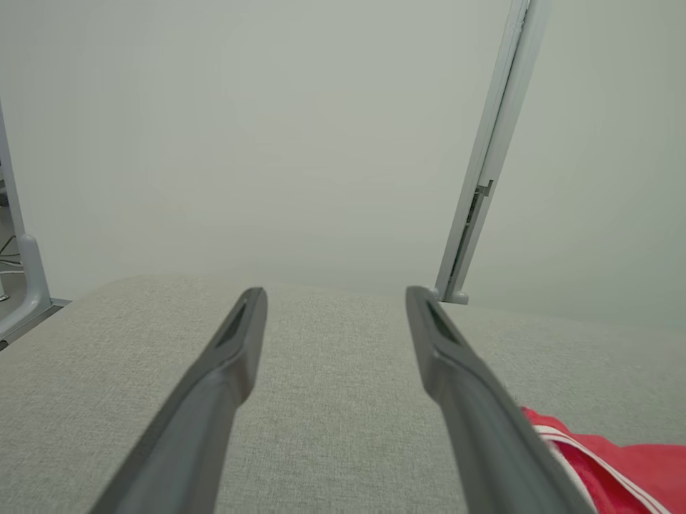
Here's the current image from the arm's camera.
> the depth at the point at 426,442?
9.5 in from the camera.
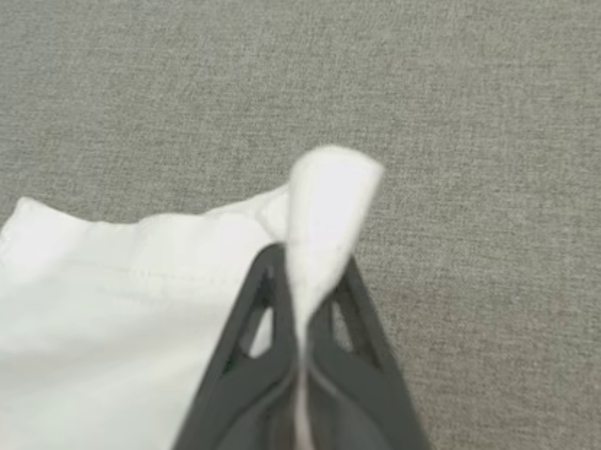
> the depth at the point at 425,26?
9.7 in from the camera.
